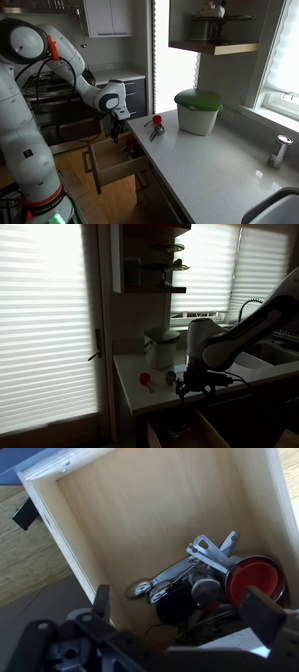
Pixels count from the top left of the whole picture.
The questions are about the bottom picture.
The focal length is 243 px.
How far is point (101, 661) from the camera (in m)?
0.099
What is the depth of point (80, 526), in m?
0.373
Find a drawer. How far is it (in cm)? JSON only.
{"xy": [127, 504], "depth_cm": 36.1}
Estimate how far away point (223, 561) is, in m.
0.337
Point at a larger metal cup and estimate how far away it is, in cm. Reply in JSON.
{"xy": [281, 588], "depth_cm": 34.8}
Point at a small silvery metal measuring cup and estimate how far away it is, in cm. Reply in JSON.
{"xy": [207, 589], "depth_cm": 36.6}
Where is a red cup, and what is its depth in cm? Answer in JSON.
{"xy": [256, 575], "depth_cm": 34.9}
